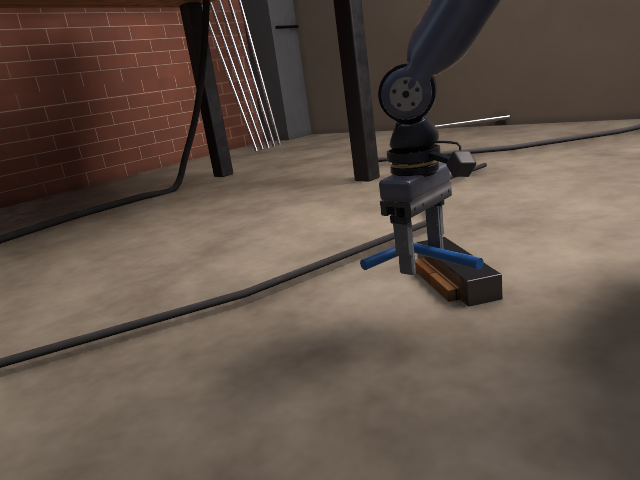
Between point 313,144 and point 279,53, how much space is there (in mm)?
705

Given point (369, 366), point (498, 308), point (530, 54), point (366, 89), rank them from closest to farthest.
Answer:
point (369, 366), point (498, 308), point (366, 89), point (530, 54)

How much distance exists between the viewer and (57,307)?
1066 mm

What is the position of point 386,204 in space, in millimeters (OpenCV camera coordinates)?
(86, -46, 667)

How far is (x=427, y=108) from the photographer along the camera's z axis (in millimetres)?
631

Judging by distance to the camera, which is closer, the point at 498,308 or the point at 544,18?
the point at 498,308

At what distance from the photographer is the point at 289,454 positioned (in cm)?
55.2

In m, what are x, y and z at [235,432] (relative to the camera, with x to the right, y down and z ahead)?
(-0.099, 0.224, 0.599)

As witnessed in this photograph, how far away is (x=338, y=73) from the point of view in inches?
128.63

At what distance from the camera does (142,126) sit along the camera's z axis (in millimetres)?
2880

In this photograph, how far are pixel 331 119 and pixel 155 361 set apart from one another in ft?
9.29

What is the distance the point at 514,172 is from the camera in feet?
5.41

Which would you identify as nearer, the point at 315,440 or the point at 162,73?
the point at 315,440

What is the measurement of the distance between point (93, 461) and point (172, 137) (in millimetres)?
2661

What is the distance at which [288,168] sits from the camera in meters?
2.33

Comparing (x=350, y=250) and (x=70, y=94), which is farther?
(x=70, y=94)

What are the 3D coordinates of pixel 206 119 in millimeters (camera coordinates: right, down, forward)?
(-505, -536, 2285)

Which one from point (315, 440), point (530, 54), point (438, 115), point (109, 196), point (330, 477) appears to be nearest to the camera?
point (330, 477)

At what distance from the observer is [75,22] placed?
2556 mm

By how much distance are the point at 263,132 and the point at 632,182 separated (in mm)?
2208

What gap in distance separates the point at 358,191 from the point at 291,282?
745 mm

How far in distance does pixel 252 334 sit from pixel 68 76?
2.29m

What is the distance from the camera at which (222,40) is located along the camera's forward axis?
3.09 metres
